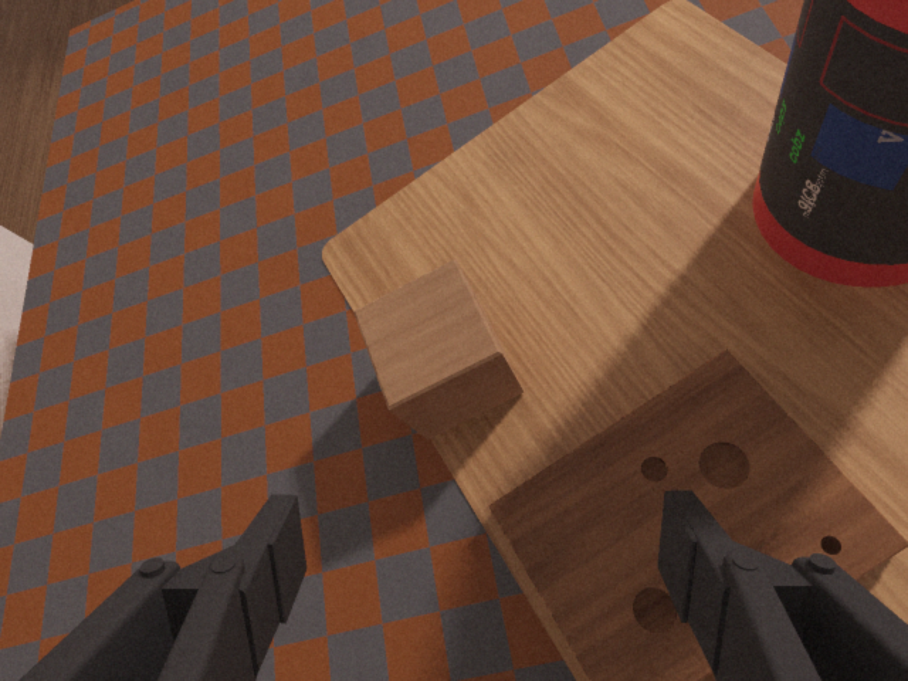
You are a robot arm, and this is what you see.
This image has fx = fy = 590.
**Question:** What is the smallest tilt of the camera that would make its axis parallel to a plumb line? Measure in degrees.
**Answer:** 29

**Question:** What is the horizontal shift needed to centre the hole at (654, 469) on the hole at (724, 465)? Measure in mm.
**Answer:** 20

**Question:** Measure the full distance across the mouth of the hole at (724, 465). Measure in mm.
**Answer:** 14

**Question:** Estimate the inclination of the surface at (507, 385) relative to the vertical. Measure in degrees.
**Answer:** 0

